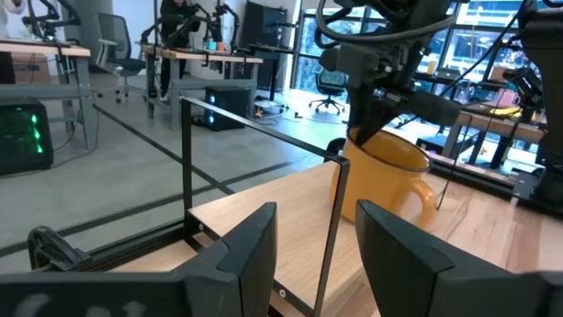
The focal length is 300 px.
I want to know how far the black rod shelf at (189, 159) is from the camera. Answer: 344 millimeters
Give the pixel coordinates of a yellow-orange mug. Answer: (386, 177)
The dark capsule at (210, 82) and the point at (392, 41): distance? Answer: not in frame
